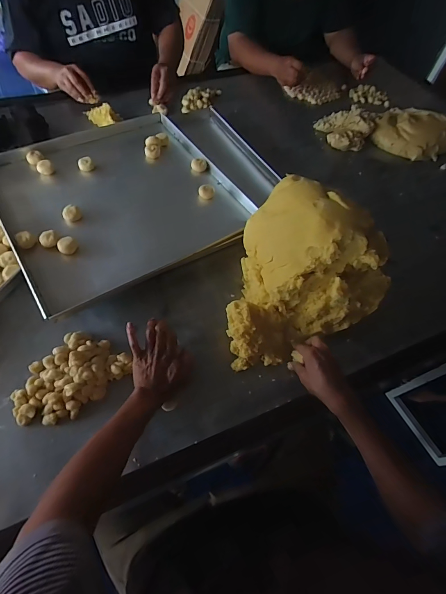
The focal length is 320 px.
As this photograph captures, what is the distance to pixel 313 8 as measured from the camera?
1193 millimetres

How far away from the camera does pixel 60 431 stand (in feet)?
1.757

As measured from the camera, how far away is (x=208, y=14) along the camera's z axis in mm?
2155

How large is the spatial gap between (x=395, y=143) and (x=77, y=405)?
112.1 centimetres

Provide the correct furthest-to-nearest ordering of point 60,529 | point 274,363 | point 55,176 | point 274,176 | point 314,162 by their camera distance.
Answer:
point 314,162 > point 274,176 > point 55,176 > point 274,363 > point 60,529

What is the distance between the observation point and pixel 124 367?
1.907 feet

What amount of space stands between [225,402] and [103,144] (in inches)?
28.96

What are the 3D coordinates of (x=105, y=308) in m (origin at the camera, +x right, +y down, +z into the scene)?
(-0.235, 0.023, 0.641)

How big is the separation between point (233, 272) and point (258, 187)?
36.6cm

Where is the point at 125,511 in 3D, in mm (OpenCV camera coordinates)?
(-175, 385, 577)

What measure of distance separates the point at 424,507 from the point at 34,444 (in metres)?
0.581

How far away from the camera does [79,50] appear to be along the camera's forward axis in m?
1.066

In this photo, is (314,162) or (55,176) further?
(314,162)

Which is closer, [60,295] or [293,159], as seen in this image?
[60,295]

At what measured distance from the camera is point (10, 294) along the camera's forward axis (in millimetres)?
623

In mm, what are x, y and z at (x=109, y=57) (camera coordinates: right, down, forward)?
(-396, -835, 1117)

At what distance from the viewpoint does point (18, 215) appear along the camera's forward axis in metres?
0.748

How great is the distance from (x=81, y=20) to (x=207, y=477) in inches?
53.17

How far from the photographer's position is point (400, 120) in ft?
3.324

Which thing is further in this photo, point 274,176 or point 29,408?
point 274,176

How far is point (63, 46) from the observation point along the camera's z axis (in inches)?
41.04

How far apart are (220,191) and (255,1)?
2.918 ft

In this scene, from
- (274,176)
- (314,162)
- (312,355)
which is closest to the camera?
(312,355)
